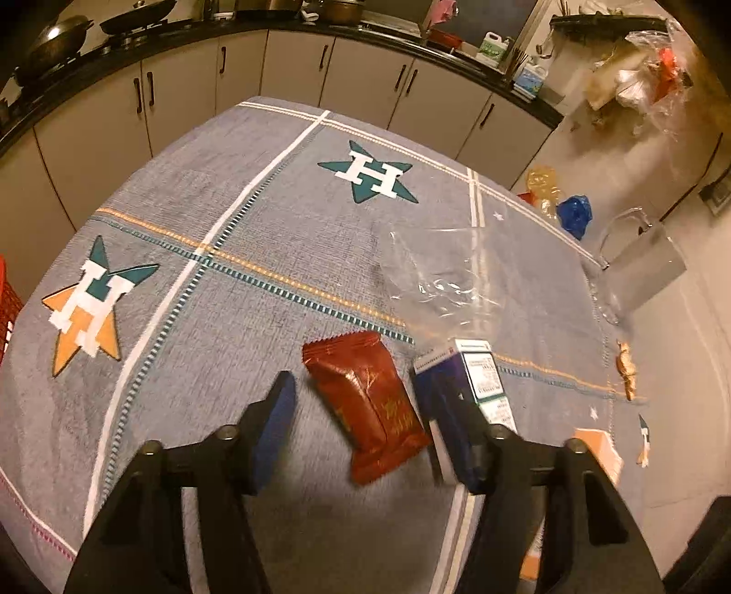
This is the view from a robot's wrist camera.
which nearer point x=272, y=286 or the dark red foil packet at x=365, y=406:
The dark red foil packet at x=365, y=406.
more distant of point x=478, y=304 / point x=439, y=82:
Point x=439, y=82.
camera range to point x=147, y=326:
5.2 inches.
